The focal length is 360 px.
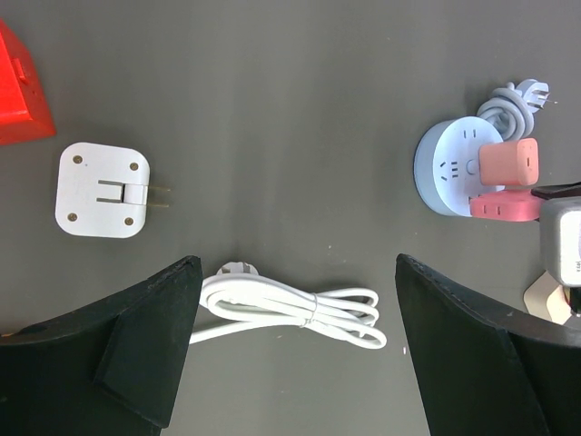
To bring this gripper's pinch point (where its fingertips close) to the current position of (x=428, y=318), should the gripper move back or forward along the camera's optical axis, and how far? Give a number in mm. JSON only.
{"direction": "back", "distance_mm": 39}

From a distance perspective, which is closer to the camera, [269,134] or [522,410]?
[522,410]

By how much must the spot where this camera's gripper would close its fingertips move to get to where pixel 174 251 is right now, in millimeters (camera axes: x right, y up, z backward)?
(-97, -7, -133)

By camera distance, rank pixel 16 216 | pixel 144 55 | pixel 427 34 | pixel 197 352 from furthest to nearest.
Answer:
pixel 427 34
pixel 197 352
pixel 144 55
pixel 16 216

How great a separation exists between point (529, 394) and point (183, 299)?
10.4 centimetres

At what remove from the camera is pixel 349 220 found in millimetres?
339

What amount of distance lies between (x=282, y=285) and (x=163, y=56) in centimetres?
20.2

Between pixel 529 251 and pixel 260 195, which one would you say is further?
pixel 529 251

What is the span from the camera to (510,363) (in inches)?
2.65

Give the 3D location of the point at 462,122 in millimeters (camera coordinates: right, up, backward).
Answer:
(165, 95, -346)

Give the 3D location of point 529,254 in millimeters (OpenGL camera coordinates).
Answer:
(290, -45, -434)

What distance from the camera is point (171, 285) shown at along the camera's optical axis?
11.5 centimetres

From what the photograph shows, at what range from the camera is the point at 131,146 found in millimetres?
268

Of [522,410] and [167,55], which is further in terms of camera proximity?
[167,55]

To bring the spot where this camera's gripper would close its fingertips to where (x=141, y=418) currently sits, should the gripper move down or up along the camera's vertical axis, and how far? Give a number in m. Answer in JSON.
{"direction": "down", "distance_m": 0.034}

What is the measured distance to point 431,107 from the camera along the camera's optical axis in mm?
369

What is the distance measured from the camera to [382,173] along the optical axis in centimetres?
35.1

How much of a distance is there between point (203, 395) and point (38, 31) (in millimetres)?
301

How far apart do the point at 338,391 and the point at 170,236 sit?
218mm

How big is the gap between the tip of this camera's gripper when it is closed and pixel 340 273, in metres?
0.196

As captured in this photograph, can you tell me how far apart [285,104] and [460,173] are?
0.186 meters

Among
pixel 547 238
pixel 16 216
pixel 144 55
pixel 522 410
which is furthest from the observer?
pixel 144 55

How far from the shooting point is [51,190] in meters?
0.250

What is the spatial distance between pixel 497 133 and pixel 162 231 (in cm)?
34.5

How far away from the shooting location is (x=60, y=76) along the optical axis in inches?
9.80

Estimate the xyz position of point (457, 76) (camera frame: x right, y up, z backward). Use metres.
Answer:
(0.177, 0.154, -0.381)

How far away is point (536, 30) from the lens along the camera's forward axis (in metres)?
0.423
